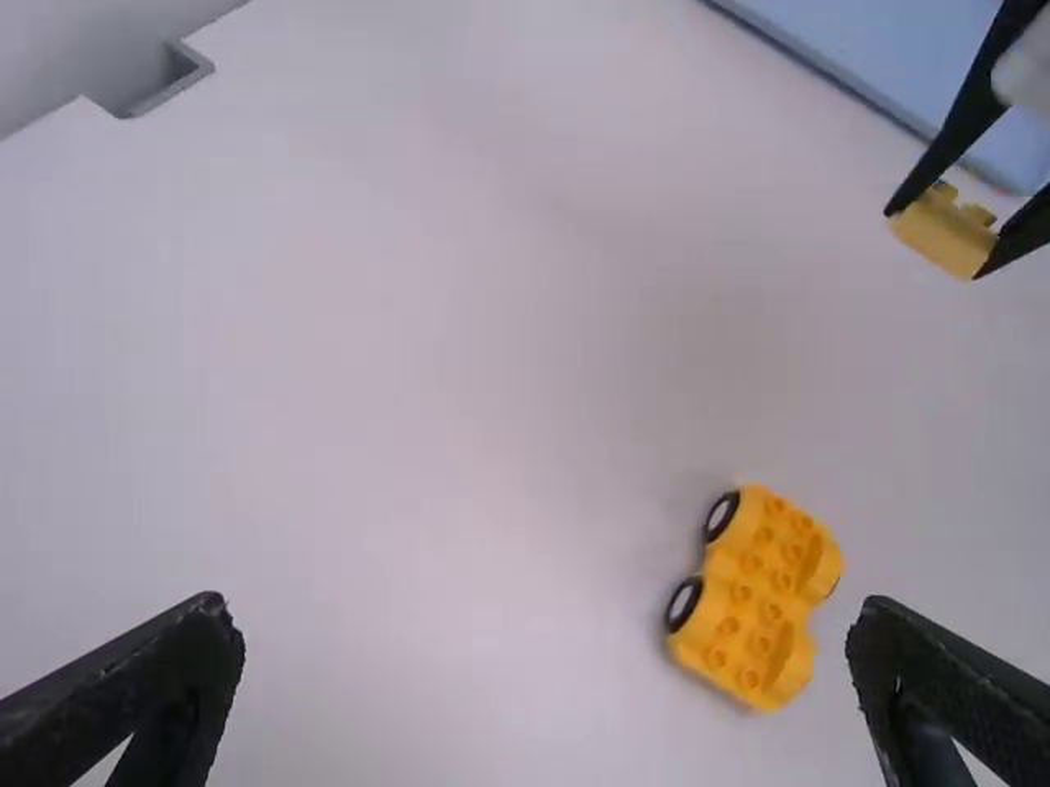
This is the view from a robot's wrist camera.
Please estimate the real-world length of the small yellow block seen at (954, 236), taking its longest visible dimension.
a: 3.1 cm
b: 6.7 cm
a: 3.1 cm
